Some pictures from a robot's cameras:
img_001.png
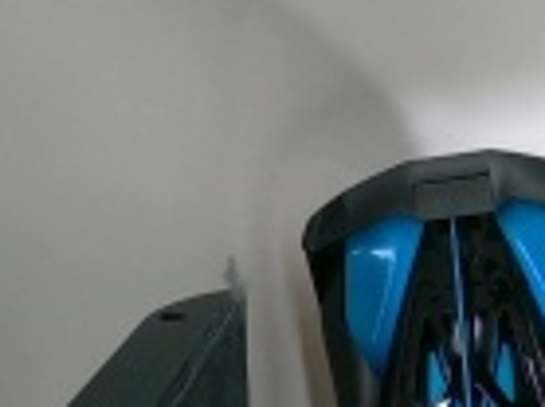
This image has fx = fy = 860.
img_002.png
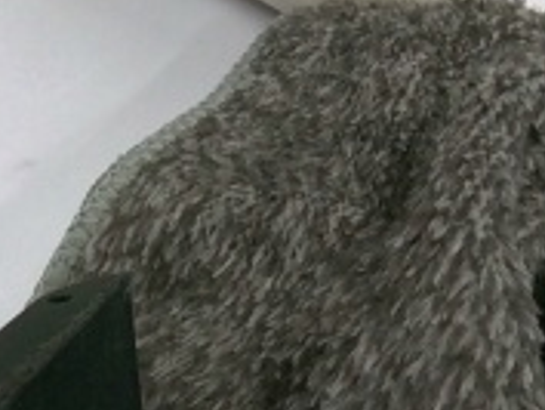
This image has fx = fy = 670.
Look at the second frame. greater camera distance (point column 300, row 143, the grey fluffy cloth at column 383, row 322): Point column 300, row 143
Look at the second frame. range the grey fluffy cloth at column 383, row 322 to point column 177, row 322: 51 millimetres
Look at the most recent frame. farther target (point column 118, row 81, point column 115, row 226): Point column 118, row 81
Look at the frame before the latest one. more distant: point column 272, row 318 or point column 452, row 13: Point column 272, row 318
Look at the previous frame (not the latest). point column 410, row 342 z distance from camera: 180 millimetres
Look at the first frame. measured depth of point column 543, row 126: 223 millimetres
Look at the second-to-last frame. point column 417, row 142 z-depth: 232 millimetres
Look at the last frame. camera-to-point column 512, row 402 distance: 92 millimetres
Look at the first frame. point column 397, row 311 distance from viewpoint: 183 millimetres
